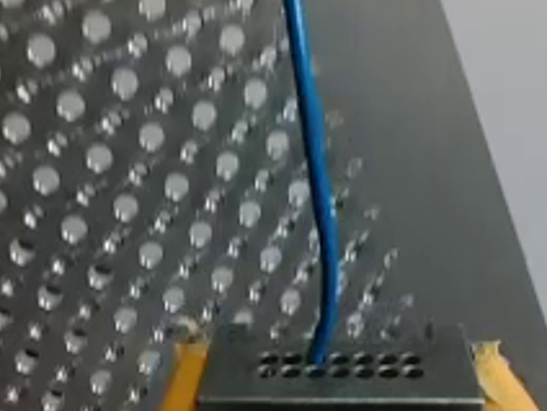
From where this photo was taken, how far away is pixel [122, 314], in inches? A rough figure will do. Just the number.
12
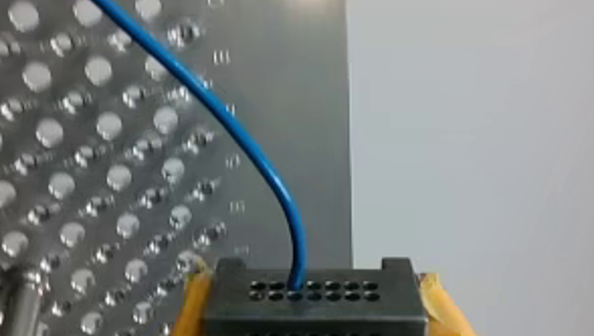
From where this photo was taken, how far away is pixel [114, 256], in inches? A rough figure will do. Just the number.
9
